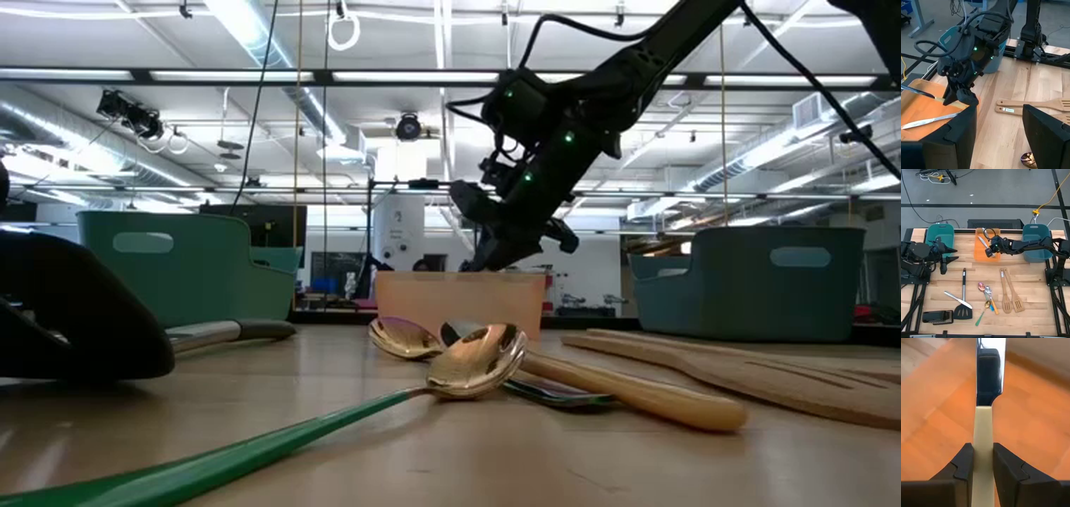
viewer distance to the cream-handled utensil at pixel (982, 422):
95 millimeters
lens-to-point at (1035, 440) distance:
191 millimeters
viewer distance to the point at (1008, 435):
195 millimeters
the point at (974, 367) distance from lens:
236 millimeters
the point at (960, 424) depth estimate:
203 millimeters
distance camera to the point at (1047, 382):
222 millimeters
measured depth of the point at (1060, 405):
210 millimeters
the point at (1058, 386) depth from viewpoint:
218 millimeters
